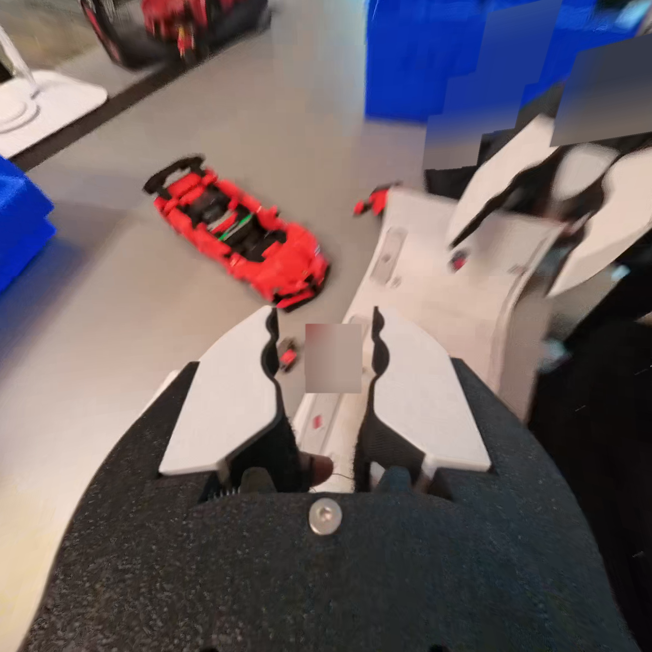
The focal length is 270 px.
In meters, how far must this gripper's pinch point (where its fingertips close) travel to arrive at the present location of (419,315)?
0.119

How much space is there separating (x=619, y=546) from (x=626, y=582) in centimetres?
1.7

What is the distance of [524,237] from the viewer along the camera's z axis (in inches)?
9.85

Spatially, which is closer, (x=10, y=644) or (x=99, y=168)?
(x=10, y=644)

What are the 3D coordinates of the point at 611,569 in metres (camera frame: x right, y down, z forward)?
(0.173, 0.148, 0.166)

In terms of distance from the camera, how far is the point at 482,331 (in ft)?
0.740

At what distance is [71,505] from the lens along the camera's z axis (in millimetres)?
170

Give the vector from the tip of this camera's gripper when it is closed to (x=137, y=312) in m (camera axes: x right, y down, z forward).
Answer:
(-0.161, -0.003, 0.090)

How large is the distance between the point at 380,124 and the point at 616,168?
28.8 cm

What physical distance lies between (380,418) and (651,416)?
0.869 ft

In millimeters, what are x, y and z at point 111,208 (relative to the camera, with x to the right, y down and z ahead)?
(-228, -125, 291)

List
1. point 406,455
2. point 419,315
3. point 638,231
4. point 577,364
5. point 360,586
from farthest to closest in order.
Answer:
point 577,364, point 419,315, point 638,231, point 406,455, point 360,586

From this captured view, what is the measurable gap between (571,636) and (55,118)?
0.597m

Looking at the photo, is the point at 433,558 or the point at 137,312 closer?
the point at 433,558

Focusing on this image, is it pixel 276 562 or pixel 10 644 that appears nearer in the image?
pixel 276 562

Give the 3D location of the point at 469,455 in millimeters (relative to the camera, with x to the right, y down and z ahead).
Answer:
(33, 30, 63)

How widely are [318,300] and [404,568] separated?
8.15 inches

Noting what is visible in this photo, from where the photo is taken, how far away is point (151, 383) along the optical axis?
0.206 m

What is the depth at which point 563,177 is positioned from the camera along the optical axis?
19.2 centimetres

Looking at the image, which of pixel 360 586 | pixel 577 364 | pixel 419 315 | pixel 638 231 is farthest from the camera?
pixel 577 364

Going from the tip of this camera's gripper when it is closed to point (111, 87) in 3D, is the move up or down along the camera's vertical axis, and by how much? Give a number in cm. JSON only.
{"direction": "up", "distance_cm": 34.3}

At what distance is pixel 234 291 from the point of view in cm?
24.4

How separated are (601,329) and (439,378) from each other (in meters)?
0.327

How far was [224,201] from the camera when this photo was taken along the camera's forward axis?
0.868 ft

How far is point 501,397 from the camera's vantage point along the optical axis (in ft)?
0.663

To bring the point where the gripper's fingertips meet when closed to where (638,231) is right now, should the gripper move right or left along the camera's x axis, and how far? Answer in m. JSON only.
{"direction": "right", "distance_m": 0.159}

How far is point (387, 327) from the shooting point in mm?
108
